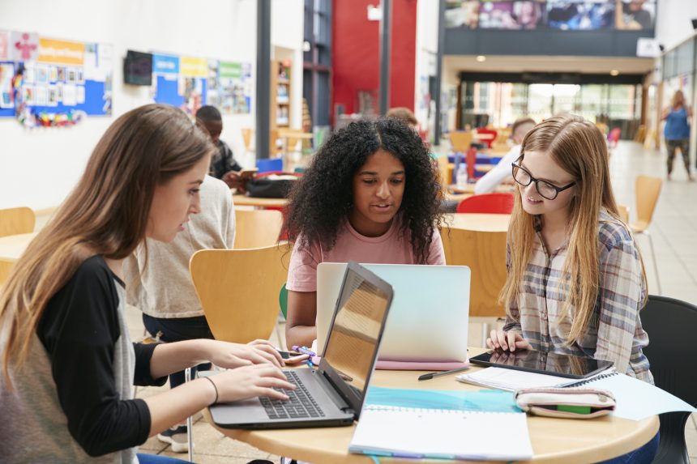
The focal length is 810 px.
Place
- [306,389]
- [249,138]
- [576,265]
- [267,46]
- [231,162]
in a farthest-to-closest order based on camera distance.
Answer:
[249,138] → [267,46] → [231,162] → [576,265] → [306,389]

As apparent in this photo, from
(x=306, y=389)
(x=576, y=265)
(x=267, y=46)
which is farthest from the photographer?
(x=267, y=46)

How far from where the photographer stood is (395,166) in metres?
2.30

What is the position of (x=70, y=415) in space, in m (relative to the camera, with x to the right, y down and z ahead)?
(-0.44, 0.29, 1.29)

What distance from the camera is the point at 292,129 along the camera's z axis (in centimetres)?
1623

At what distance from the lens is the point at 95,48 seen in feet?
30.3

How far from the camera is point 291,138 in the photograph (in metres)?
16.5

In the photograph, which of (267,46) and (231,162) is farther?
(267,46)

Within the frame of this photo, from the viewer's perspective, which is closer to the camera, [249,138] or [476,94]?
[249,138]

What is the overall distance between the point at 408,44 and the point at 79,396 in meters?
20.6

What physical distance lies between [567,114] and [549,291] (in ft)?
1.62

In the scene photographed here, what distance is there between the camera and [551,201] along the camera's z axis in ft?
6.77

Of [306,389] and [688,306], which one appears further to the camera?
[688,306]

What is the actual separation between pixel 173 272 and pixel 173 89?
28.7ft

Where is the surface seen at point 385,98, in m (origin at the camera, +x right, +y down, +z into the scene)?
(0.62, -2.26, 13.70)

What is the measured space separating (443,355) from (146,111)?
82cm

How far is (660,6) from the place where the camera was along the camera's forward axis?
2419cm

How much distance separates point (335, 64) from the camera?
22.0 meters

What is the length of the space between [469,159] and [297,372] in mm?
6885

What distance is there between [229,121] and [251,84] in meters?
1.42

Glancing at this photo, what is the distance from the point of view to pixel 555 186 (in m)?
2.05

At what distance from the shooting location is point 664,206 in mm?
10875

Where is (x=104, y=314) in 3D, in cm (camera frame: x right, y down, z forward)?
(-39, 13, 130)
